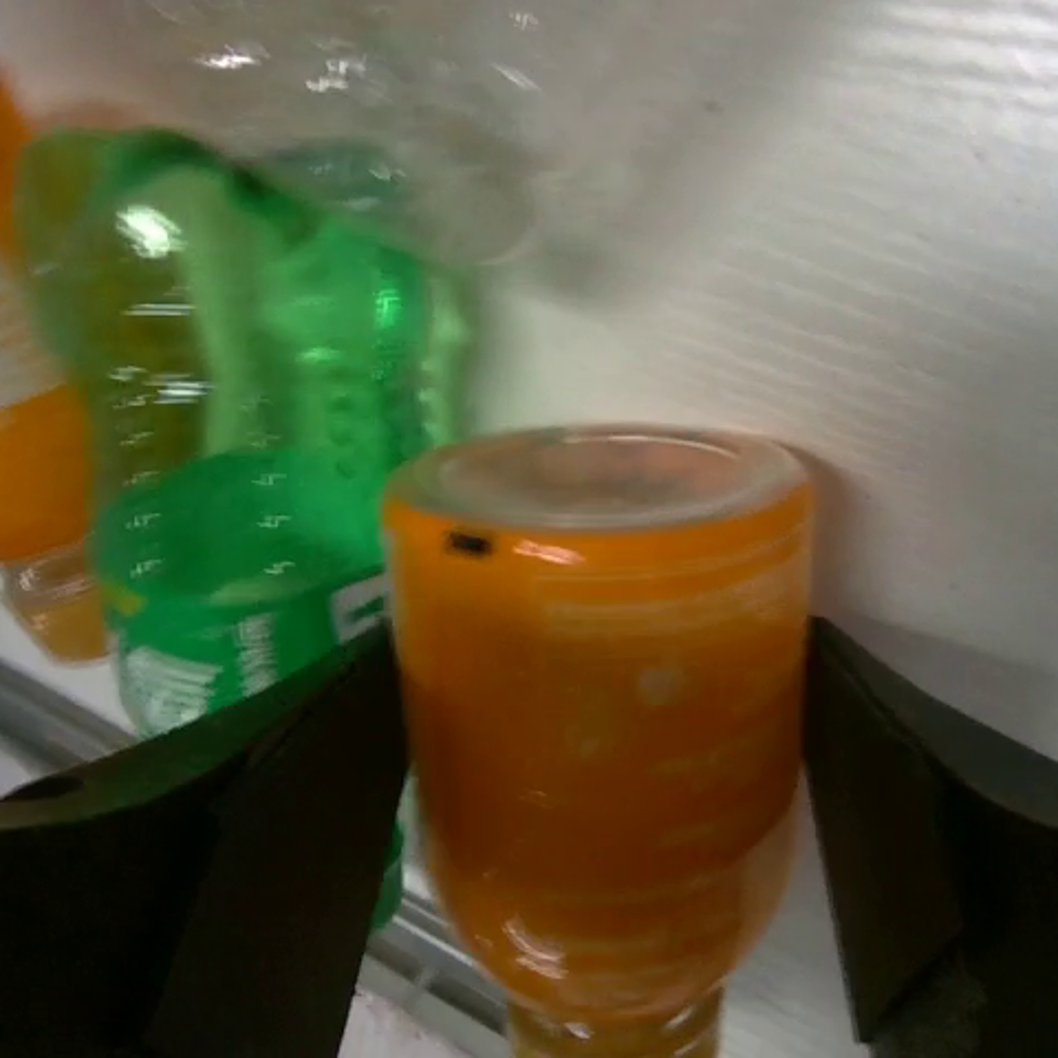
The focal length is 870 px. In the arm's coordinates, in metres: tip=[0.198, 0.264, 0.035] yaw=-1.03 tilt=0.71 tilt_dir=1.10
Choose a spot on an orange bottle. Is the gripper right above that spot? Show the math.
Orange bottle: at (598, 706)
Going straight down, the gripper lands at: (612, 638)
Error right in the image ≈ 0.016 m
Error up in the image ≈ 0.008 m (measured parallel to the ground, though from here the point appears below the landing spot)
Image right, in the arm's axes = (cos(yaw), sin(yaw)) = (cos(-1.03), sin(-1.03)) = (0.515, -0.857)
Image up, in the arm's axes = (-sin(yaw), cos(yaw)) = (0.857, 0.515)
Move = error right * image right + error up * image up = 0.016 * (0.515, -0.857) + 0.008 * (0.857, 0.515) = (0.015, -0.010) m
Goal = tip + move = (0.198, 0.264) + (0.015, -0.010) = (0.213, 0.254) m
Distance to move = sqrt(0.015^2 + (-0.010)^2) = 0.018 m
Lined up (within 0.02 m)? 0.018 < 0.02, so yes
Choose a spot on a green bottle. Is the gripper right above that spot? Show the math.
Green bottle: at (254, 508)
Going straight down, the gripper lands at: (612, 638)
Error right in the image ≈ -0.051 m
Error up in the image ≈ 0.024 m
Image right, in the arm's axes = (cos(yaw), sin(yaw)) = (cos(-1.03), sin(-1.03)) = (0.515, -0.857)
Image up, in the arm's axes = (-sin(yaw), cos(yaw)) = (0.857, 0.515)
Move = error right * image right + error up * image up = -0.051 * (0.515, -0.857) + 0.024 * (0.857, 0.515) = (-0.006, 0.056) m
Goal = tip + move = (0.198, 0.264) + (-0.006, 0.056) = (0.192, 0.320) m
Distance to move = sqrt((-0.006)^2 + 0.056^2) = 0.056 m
Lined up (within 0.02 m)? 0.056 >= 0.02, so no
